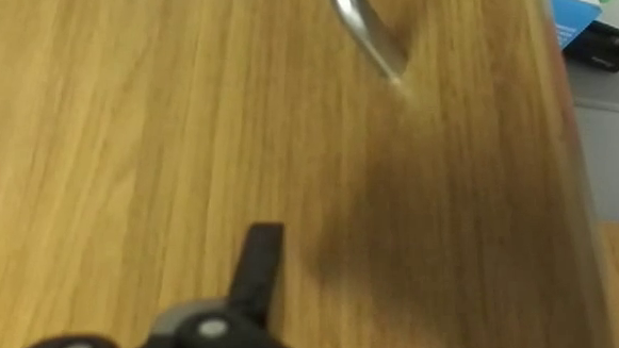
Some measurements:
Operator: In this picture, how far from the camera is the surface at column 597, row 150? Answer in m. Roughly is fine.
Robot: Roughly 1.06 m from the viewpoint.
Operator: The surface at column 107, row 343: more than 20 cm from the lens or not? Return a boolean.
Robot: false
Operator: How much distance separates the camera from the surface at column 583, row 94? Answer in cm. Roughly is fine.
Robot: I'd say 109 cm.
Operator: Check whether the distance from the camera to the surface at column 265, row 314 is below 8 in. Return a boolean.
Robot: true
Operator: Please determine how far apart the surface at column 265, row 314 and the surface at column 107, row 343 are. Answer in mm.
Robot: Close to 26 mm.
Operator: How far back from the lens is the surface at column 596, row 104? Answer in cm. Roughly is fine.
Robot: Approximately 109 cm.
